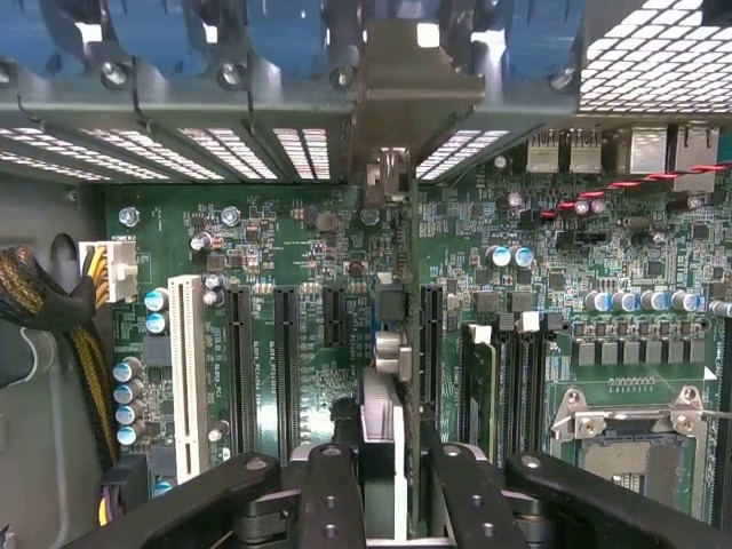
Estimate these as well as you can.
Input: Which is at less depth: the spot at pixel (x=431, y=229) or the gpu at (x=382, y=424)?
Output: That would be the gpu at (x=382, y=424).
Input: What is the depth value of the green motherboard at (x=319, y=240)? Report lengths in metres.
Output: I'd say 0.192 metres.
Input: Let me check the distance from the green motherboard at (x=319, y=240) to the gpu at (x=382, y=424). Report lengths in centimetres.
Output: Estimated: 9.2 centimetres.
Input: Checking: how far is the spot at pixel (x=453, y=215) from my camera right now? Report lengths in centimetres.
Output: Roughly 19.4 centimetres.
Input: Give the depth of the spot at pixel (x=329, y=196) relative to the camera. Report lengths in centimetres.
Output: Estimated at 19.0 centimetres.
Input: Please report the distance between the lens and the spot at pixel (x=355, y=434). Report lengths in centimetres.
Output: 12.2 centimetres.
